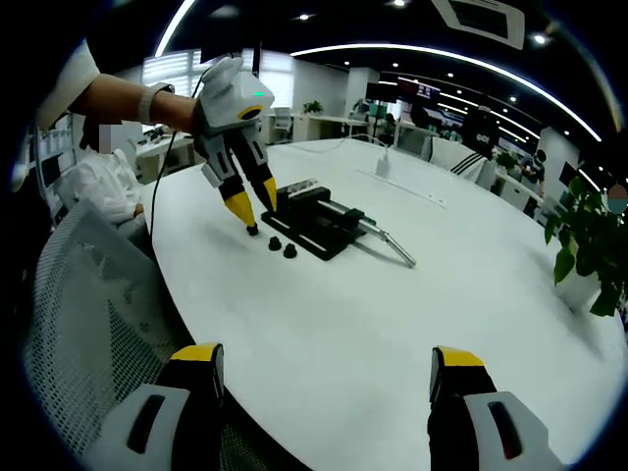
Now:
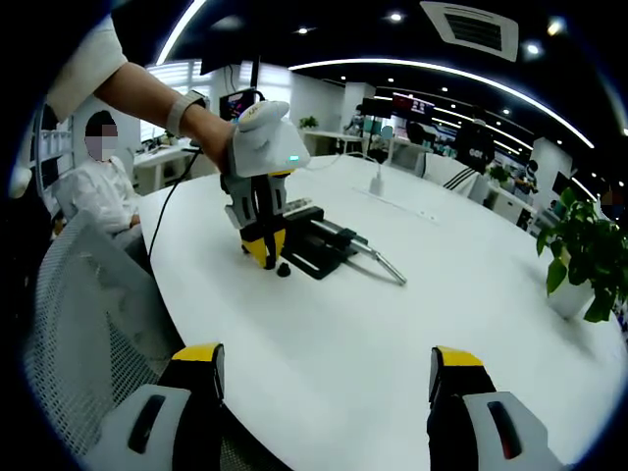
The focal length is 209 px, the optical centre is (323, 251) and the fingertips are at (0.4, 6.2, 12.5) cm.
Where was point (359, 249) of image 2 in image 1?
[367, 230]
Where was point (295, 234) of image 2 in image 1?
[302, 214]
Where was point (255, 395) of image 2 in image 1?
[260, 383]
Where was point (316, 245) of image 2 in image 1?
[323, 226]
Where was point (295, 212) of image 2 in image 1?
[301, 192]
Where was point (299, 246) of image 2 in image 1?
[306, 227]
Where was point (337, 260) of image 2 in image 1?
[344, 241]
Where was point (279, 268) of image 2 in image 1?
[285, 249]
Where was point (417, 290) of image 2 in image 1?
[426, 274]
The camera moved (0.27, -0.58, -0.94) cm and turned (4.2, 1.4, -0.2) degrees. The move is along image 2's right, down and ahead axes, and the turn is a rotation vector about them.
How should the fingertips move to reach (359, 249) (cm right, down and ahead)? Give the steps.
In image 1: (367, 230)
Lens distortion: small
With the camera's turn undone = (367, 230) rotated by (-4.2, -1.4, 0.2) degrees = (362, 246)
Shift in x = 362 - 359 = 3 px, too small to triangulate
Depth by eye: about 29.1 cm
Right of the camera = (x - centre x) * depth / focal length = (359 - 323) * 29.1 / 209 = 5.0 cm
Down from the camera = (y - centre y) * depth / focal length = (249 - 251) * 29.1 / 209 = -0.3 cm
Offset = (right, down, depth) - fingertips = (5.0, -0.3, 29.1) - (0.4, 6.2, 12.5) = (4.6, -6.5, 16.6) cm
Between the fingers? no
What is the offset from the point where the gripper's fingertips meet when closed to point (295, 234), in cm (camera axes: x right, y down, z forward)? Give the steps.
In image 1: (302, 214)
Lens distortion: small
With the camera's turn undone = (302, 214) rotated by (-4.2, -1.4, 0.2) degrees = (297, 229)
Shift in y = 229 - 234 = -5 px, too small to triangulate
Depth by eye: about 31.7 cm
Right of the camera = (x - centre x) * depth / focal length = (295 - 323) * 31.7 / 209 = -4.2 cm
Down from the camera = (y - centre y) * depth / focal length = (234 - 251) * 31.7 / 209 = -2.6 cm
Offset = (right, down, depth) - fingertips = (-4.2, -2.6, 31.7) - (0.4, 6.2, 12.5) = (-4.6, -8.8, 19.2) cm
Between the fingers? no
